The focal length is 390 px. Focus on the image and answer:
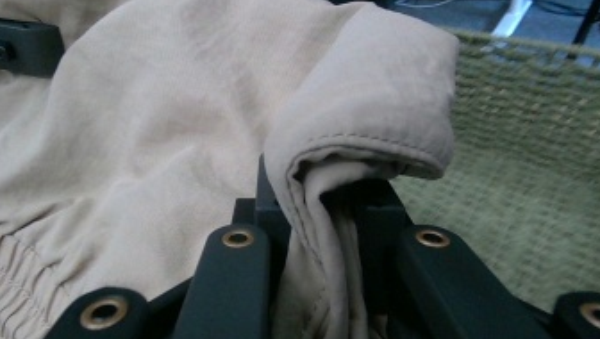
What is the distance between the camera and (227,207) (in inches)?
4.41

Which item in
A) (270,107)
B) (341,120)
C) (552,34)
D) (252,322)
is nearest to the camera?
(252,322)

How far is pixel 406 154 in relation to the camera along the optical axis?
3.02 inches

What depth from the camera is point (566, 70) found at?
288 millimetres

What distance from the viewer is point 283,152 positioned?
0.078m

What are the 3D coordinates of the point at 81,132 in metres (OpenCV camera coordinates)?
(-0.085, -0.014, 0.145)

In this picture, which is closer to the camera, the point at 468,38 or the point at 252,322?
the point at 252,322

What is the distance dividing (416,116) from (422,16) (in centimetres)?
194.8

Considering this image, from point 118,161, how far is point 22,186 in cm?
3.7

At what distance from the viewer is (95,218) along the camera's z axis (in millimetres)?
131

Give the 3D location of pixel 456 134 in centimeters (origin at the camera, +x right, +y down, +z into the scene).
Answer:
(14.8, -3.3, 37.8)

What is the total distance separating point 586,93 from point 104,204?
324 mm

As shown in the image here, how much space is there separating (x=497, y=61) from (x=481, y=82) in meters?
0.023

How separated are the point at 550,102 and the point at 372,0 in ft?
5.372

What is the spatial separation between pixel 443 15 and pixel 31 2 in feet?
6.286

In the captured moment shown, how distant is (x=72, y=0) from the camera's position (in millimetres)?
151

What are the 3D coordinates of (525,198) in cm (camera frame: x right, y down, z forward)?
(18.6, 2.4, 33.3)

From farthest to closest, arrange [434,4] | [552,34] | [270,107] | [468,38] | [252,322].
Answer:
[434,4] > [552,34] > [468,38] > [270,107] > [252,322]

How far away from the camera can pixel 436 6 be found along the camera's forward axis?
73.09 inches

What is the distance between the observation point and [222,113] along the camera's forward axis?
0.128m

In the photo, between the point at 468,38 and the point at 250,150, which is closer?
the point at 250,150

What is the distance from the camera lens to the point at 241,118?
12.5 cm

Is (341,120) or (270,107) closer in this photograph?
(341,120)
